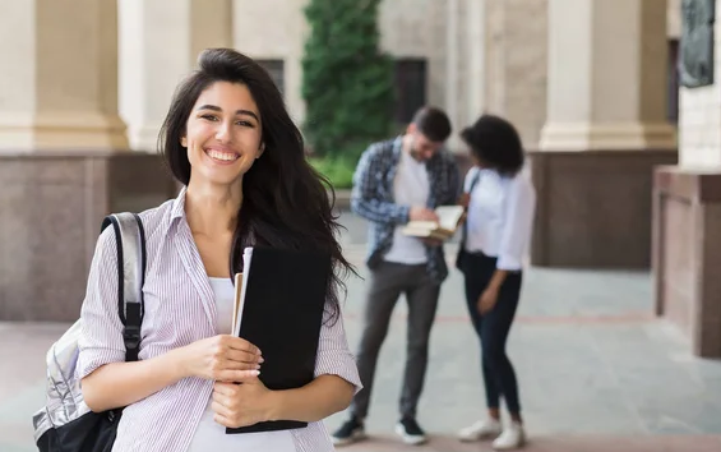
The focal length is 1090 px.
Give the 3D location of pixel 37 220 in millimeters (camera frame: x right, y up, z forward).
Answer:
(-2967, 53, 10047)

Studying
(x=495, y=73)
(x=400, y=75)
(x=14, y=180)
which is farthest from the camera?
(x=400, y=75)

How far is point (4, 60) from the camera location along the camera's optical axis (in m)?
10.3

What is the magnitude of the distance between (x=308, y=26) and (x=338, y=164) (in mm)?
4738

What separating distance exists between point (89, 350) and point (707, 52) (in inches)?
321

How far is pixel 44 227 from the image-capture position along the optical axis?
10.1m

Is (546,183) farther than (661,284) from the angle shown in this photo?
Yes

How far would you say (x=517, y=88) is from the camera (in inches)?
856

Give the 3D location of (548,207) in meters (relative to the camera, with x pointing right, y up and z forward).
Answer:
(2.56, 0.25, 14.94)

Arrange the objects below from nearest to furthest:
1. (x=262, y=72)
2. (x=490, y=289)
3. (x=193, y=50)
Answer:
(x=262, y=72) < (x=490, y=289) < (x=193, y=50)

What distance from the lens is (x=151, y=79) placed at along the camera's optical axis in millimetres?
15565

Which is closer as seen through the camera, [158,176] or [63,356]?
[63,356]

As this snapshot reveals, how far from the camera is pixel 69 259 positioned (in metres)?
10.0

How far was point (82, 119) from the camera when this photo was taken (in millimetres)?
10526

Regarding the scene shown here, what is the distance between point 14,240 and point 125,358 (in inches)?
317

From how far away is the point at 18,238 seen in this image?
10046mm

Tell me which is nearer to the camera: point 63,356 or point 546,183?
point 63,356

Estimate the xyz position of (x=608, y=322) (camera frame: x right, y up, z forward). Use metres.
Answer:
(2.41, -0.94, 10.65)

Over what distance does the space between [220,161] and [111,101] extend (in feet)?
28.8

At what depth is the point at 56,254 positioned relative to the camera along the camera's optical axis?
10.1 m

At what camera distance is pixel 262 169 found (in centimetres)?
268

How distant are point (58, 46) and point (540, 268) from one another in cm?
739

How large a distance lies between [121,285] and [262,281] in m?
0.36
